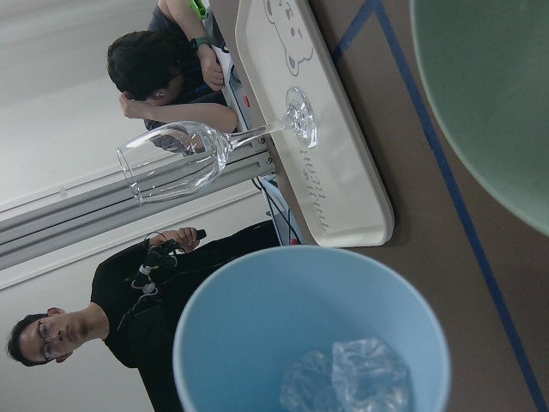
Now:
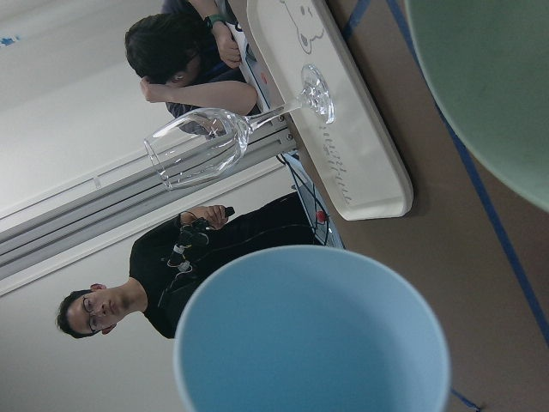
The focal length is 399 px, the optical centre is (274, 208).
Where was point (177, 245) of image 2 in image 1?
[143, 266]
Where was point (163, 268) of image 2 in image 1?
[127, 289]
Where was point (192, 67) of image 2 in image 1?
[174, 86]
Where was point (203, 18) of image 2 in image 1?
[189, 39]
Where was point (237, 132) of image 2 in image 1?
[216, 149]
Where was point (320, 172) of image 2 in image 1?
[298, 197]
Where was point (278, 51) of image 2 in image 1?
[263, 73]
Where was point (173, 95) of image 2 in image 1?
[152, 113]
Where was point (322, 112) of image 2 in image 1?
[305, 135]
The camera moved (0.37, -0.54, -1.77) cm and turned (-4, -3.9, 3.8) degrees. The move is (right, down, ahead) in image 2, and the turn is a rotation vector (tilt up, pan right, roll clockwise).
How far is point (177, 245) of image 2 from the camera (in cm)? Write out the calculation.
In image 1: (143, 266)
Lens distortion: small
Without the rotation = (143, 266) rotated by (4, 3.9, -3.8) degrees = (176, 244)
Shift in x = 176 - 177 = -1 px, too small to triangulate
Estimated depth ≈ 124.0 cm
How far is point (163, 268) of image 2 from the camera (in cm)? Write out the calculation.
In image 1: (127, 289)
Lens distortion: small
Without the rotation = (127, 289) rotated by (4, 3.9, -3.8) degrees = (163, 267)
Shift in y = 267 - 268 = -1 px, too small to triangulate
Estimated depth ≈ 129.0 cm
